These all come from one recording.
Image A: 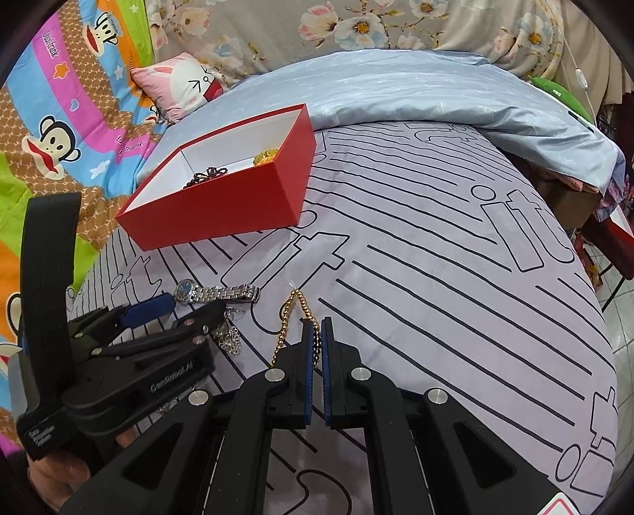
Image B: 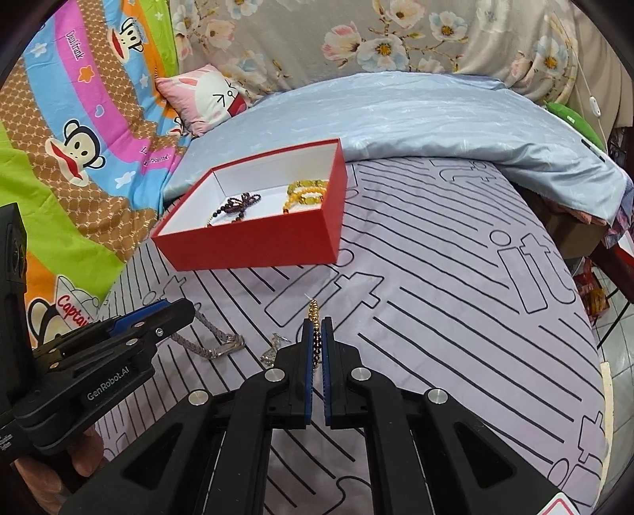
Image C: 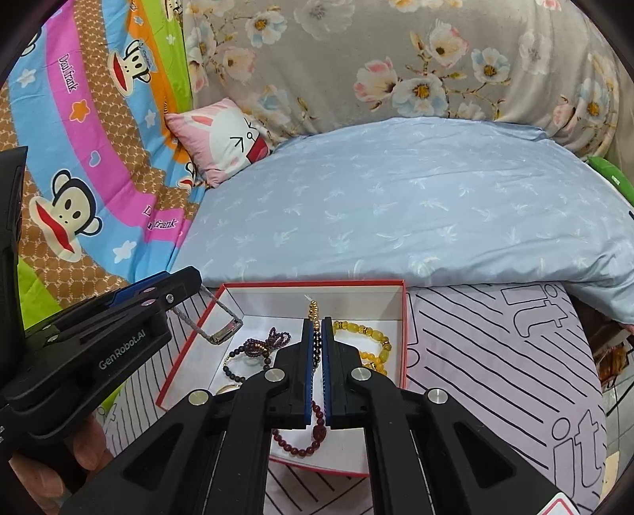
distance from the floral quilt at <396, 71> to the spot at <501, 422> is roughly 101.3cm
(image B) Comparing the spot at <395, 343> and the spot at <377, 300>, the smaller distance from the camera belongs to the spot at <395, 343>.
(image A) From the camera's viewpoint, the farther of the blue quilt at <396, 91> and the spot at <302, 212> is the blue quilt at <396, 91>.
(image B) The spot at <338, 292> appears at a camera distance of 22.1cm.
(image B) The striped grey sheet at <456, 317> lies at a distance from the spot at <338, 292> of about 10.6cm.
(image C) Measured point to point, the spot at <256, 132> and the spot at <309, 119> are 22.7cm apart.
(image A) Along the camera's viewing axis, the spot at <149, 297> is 21.2cm out.
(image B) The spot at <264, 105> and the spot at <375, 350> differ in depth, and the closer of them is the spot at <375, 350>.
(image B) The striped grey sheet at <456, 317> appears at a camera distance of 17.3cm.
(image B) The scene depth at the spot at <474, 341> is 15.5cm.
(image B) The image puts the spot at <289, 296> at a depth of 23.0cm.
